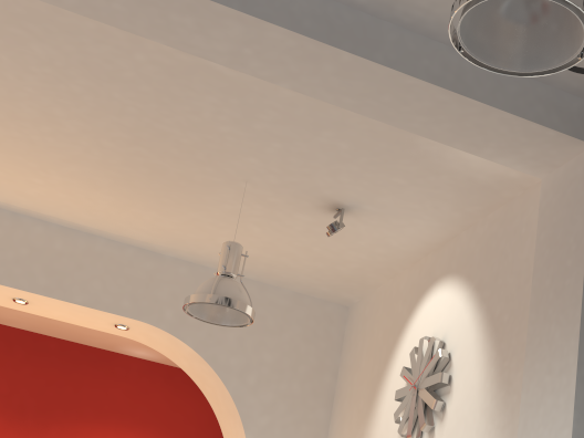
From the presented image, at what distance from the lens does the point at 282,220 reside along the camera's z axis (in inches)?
234

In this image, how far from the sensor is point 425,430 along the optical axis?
5.22 m

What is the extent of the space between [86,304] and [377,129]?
8.86 ft

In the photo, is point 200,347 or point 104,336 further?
point 104,336

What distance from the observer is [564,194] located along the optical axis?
421 centimetres

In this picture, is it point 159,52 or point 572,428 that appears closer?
point 572,428

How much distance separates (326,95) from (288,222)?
188 cm

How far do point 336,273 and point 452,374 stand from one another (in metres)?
1.57

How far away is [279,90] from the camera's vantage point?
15.0 feet

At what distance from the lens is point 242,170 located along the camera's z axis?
213 inches

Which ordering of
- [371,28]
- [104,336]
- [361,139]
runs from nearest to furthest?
[371,28], [361,139], [104,336]

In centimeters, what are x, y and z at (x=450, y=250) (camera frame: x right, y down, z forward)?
(93, 18, 570)

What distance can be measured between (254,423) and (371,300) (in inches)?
45.5

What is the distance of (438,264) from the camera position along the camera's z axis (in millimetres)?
5815

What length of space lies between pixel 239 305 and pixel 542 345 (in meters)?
1.69

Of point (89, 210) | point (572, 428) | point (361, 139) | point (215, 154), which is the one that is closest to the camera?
point (572, 428)

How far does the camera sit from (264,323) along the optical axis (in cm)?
690

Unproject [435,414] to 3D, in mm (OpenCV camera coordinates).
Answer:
(778, 1062, 5247)

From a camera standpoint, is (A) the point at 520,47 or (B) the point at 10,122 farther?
(B) the point at 10,122

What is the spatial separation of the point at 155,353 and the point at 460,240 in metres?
4.49

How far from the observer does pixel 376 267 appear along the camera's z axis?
6348mm

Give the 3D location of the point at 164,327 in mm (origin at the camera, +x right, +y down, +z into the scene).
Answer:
(-856, 735, 6651)

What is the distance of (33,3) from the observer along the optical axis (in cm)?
431
